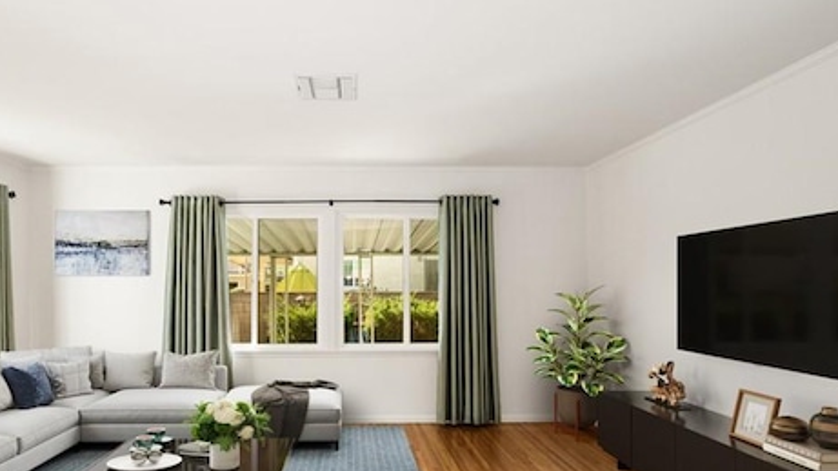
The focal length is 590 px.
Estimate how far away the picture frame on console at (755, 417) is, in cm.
331.6
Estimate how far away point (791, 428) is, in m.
2.940
